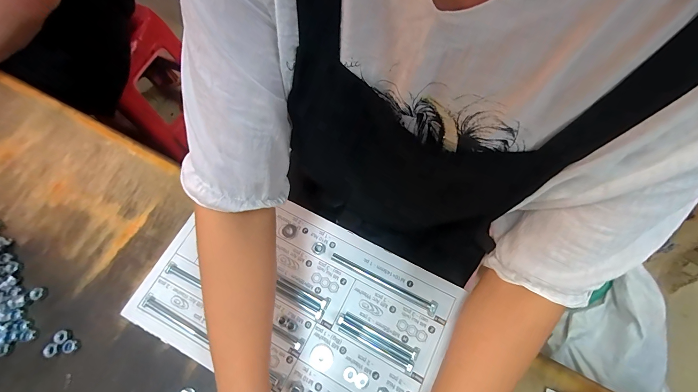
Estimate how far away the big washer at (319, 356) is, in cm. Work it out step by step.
Edge pixels: (321, 343), (321, 372)
True size ~ 3.6 cm
Size in pixels = 372 - 343 = 29 px
Focal length ~ 310 px
Distance = focal length * true size / size in pixels = 310 * 3.6 / 29 = 38.5 cm
